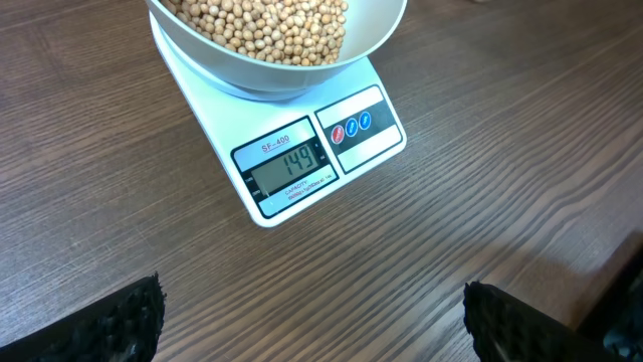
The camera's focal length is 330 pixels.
Q: From where this photo was taken, how far away is the spot at pixel x=423, y=275?
(A) 28.5 cm
(B) 15.1 cm
A: A
Q: How far is the display @ x=291, y=165 from the spot at pixel x=285, y=337?
(A) 12.6 cm
(B) 2.9 cm
(C) 6.0 cm
A: A
Q: Measure the spot at pixel x=423, y=275 to the spot at pixel x=618, y=14, straight line.
(A) 51.5 cm
(B) 82.4 cm
A: A
Q: What's the range from the camera to the display @ x=291, y=165?
(A) 13.4 cm
(B) 24.5 cm
A: B
